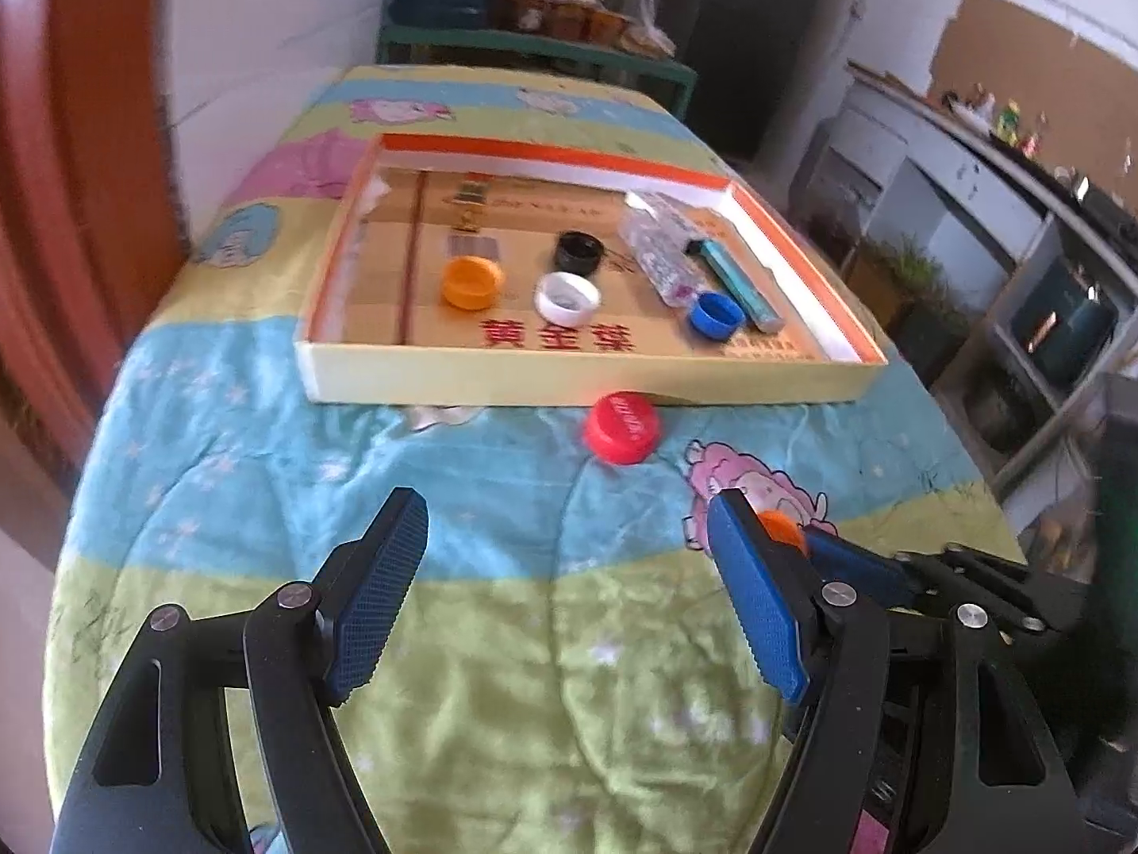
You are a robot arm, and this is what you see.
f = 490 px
Would the red cap make it through a 1 centimeter-wide passage? Answer: nope
Which is at a greater distance from the camera, the red cap or the orange-rimmed box? Answer: Of the two, the red cap and the orange-rimmed box, the farther is the orange-rimmed box.
